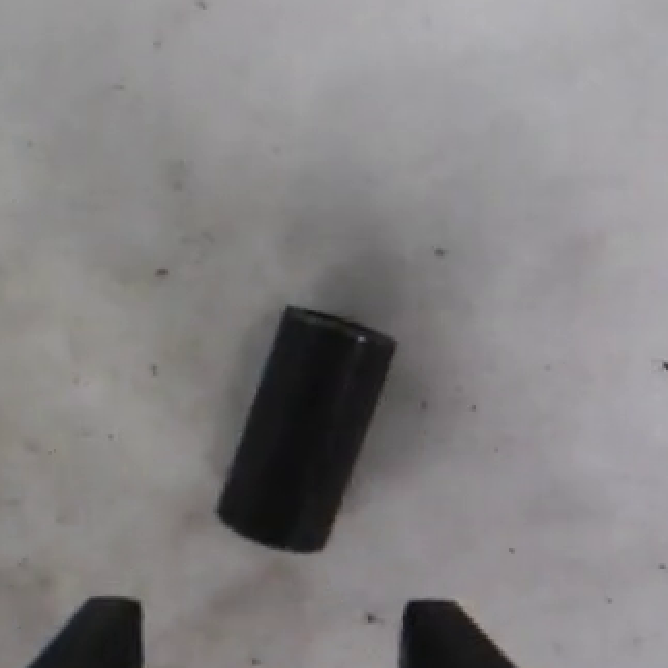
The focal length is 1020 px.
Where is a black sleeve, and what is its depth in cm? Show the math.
Location: (309, 429)
Opposite edges: (267, 544), (343, 318)
Span in pixels = sqrt((343 - 267)^2 + (544 - 318)^2) = 238 px
Physical span: about 3.4 cm
Depth = focal length * physical span / span in pixels = 1020 * 3.4 / 238 = 14.6 cm
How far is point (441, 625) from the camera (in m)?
0.108
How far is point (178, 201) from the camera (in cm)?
16.0
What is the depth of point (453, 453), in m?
0.153
